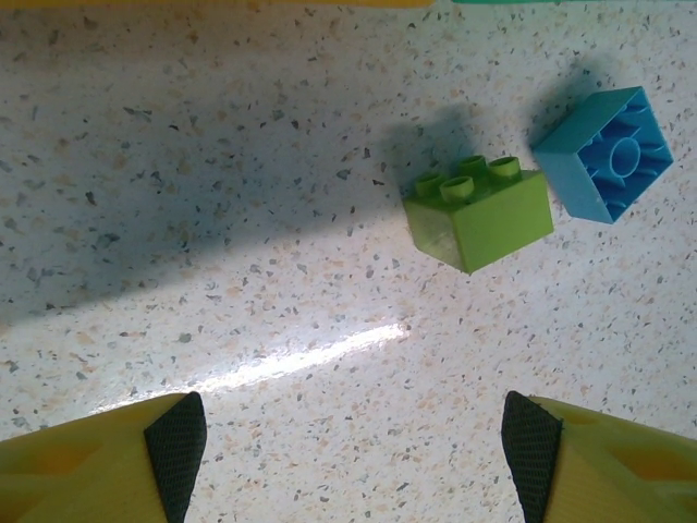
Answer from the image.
Prompt: For this photo, is the green lego located at [471, 218] or the blue lego located at [608, 151] closer to the camera?
Response: The green lego

Prompt: The green lego located at [471, 218]: how wide?
Response: Approx. 4.3 centimetres

